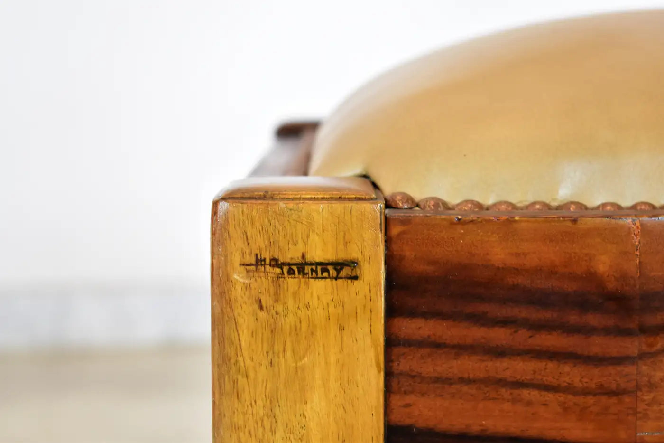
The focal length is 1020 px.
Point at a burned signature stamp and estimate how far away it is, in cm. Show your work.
Pixel: (302, 268)
Edge pixels: (240, 264), (356, 270)
Apparent size = sqrt((356 - 240)^2 + (270 - 264)^2) = 116 px
Physical size ≈ 3.5 cm
Depth = focal length * physical size / apparent size = 1020 * 3.5 / 116 = 30.8 cm
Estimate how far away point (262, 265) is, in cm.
30.5
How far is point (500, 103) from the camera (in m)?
0.33
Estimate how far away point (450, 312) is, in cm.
30.9
